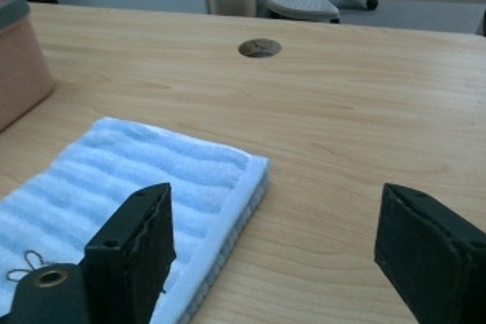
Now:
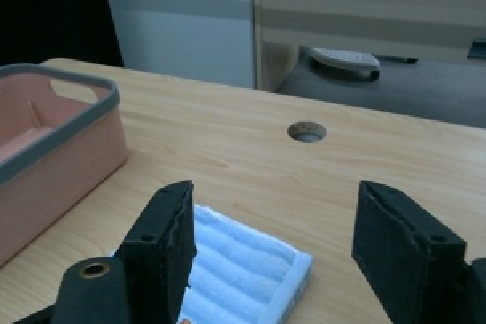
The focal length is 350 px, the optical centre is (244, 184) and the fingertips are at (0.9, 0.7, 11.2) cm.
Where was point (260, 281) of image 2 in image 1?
[208, 191]
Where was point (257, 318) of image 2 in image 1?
[205, 230]
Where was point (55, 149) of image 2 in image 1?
out of view
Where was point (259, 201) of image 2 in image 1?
[207, 117]
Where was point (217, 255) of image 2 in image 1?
[157, 171]
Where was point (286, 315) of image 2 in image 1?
[240, 225]
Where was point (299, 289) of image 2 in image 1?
[254, 196]
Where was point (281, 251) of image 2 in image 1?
[231, 156]
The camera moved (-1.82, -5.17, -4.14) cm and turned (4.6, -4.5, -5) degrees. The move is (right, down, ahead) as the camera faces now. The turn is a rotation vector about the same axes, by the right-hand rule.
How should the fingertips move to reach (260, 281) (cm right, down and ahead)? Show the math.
In image 1: (208, 191)
Lens distortion: small
Corrected for the turn = (208, 191) rotated by (-4.6, 4.5, 5) degrees = (234, 217)
Disparity in y = 217 - 281 = -64 px
Pixels from centre = 217 - 184 = 33 px
Depth = (focal length * move down - pixels from centre * move ahead) / disparity = (350 * (-5.17) - 33 * (-4.14)) / (-64) = (-1809.5 - (-136.62)) / (-64) = -1672.88 / (-64) = 26.1 cm
Right of the camera = (x - centre x) * depth / focal length = (260 - 244) * 26.1 / 350 = 1.2 cm
Down from the camera = (y - centre y) * depth / focal length = (281 - 184) * 26.1 / 350 = 7.2 cm
Offset = (right, down, depth) - fingertips = (1.2, 7.2, 26.1) - (0.9, 0.7, 11.2) = (0.3, 6.5, 14.9) cm
Is that point where the fingertips would close? no
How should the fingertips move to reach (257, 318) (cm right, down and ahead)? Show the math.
In image 1: (205, 230)
Lens distortion: small
Corrected for the turn = (205, 230) rotated by (-4.6, 4.5, 5) degrees = (227, 256)
Disparity in y = 256 - 318 = -62 px
Pixels from centre = 256 - 184 = 72 px
Depth = (focal length * move down - pixels from centre * move ahead) / disparity = (350 * (-5.17) - 72 * (-4.14)) / (-62) = (-1809.5 - (-298.08)) / (-62) = -1511.42 / (-62) = 24.4 cm
Right of the camera = (x - centre x) * depth / focal length = (257 - 244) * 24.4 / 350 = 0.9 cm
Down from the camera = (y - centre y) * depth / focal length = (318 - 184) * 24.4 / 350 = 9.3 cm
Offset = (right, down, depth) - fingertips = (0.9, 9.3, 24.4) - (0.9, 0.7, 11.2) = (0.0, 8.6, 13.2) cm
Is that point where the fingertips would close? no
